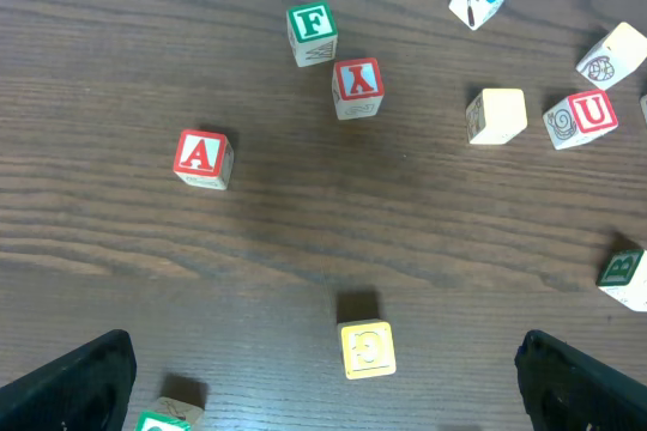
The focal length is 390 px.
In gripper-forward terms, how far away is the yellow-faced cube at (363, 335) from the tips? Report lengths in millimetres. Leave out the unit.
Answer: 106
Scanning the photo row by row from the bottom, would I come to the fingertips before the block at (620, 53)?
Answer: yes
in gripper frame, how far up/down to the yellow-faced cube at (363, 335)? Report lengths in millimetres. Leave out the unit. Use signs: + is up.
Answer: -94
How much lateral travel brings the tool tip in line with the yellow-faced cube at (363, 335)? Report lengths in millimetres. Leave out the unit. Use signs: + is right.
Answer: 25
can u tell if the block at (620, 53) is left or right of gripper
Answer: right
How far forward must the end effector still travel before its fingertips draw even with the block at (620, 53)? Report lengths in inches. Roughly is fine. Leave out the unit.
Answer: 9
